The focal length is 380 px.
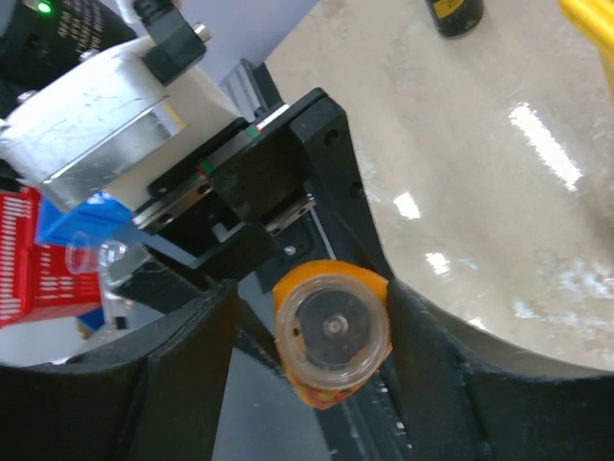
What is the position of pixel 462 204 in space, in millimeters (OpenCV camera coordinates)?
(171, -37, 433)

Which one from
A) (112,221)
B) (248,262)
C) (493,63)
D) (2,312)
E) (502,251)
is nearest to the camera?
(248,262)

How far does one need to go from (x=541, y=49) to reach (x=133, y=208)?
448mm

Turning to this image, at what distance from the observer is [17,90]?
14.9 cm

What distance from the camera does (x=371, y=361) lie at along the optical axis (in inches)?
4.92

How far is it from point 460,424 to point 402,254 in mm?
410

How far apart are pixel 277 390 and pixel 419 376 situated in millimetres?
501

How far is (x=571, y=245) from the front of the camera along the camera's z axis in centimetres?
36.6

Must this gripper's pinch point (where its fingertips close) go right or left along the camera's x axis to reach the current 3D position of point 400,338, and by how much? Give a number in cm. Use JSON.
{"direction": "right", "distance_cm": 2.7}

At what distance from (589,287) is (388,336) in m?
0.328

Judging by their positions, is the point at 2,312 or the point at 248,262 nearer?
the point at 248,262

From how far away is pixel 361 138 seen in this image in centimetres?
52.6

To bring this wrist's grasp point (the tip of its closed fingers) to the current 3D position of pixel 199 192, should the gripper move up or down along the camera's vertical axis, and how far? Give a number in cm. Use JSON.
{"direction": "up", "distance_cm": 3.7}

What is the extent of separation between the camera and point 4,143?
0.092 m

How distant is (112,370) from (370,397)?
1.505 ft

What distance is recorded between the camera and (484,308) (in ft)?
1.332

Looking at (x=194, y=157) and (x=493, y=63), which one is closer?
(x=194, y=157)

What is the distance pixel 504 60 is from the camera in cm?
42.5

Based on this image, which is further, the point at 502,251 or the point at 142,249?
the point at 502,251

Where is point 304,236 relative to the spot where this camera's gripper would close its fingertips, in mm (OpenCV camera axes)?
(-13, -17, 391)

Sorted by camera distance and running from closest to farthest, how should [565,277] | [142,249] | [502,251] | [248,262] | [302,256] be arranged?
[142,249]
[248,262]
[565,277]
[502,251]
[302,256]

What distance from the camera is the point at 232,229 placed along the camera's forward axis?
0.197m

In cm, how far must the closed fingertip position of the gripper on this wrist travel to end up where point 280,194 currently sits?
5.8

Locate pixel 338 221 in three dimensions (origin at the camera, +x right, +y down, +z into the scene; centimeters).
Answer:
(1.1, -0.7, 18.1)

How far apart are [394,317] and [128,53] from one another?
0.345ft

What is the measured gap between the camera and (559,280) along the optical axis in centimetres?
36.9

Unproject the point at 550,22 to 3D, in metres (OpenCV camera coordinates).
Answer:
(0.254, -0.231, 0.402)
